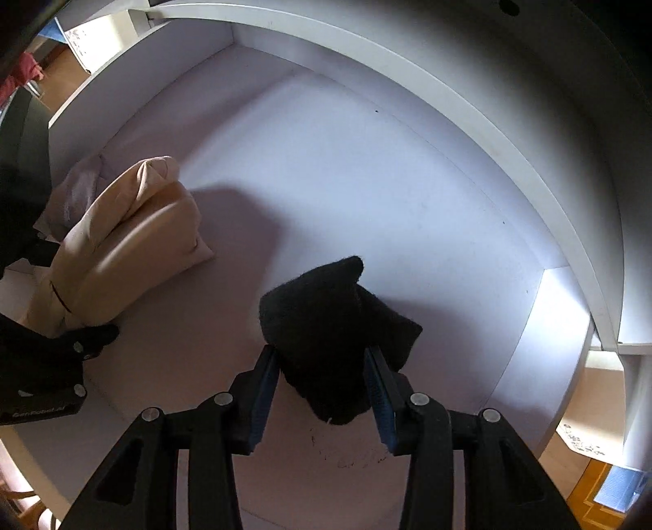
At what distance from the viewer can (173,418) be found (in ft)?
0.203

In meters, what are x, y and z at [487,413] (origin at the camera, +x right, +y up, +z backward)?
(0.055, -0.045, -0.061)

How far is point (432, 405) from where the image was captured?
69 millimetres

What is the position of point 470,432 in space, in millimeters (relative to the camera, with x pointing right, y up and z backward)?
(46, -48, -57)

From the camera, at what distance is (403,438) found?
0.060 metres

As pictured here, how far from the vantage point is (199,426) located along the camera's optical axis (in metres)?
0.057

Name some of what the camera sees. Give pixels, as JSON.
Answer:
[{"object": "black hat", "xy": [326, 334]}]

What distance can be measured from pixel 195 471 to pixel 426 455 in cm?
5.8

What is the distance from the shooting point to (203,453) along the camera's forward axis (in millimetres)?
47

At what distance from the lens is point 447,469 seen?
42 millimetres

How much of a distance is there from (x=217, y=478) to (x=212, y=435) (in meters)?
0.015

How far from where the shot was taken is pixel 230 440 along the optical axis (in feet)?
0.189

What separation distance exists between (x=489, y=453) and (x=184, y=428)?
0.090 m

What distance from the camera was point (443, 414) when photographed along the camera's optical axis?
63mm
